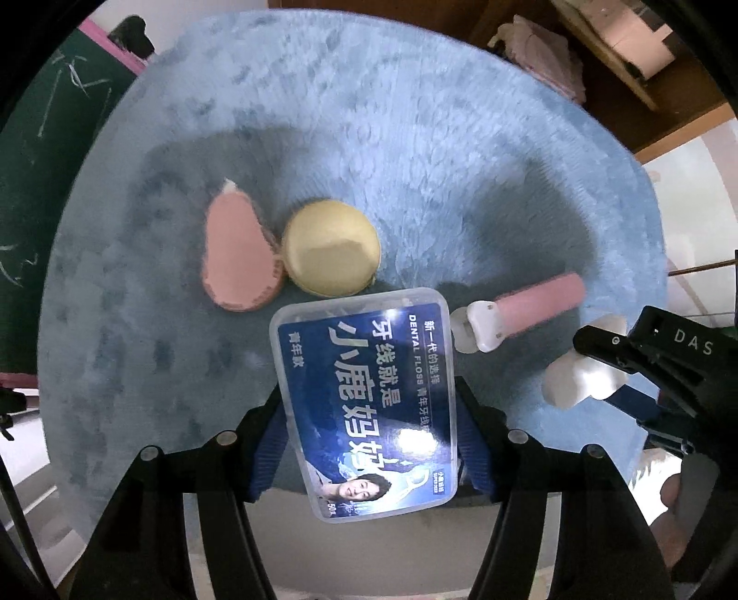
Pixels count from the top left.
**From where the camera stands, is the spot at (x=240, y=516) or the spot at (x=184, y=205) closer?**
The spot at (x=240, y=516).

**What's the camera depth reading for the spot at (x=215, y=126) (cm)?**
14.5 centimetres.

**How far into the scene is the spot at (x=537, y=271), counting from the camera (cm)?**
16.8 centimetres.

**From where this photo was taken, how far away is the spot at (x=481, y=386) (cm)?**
15.8 centimetres.

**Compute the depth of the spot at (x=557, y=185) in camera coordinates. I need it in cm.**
17.7 centimetres.

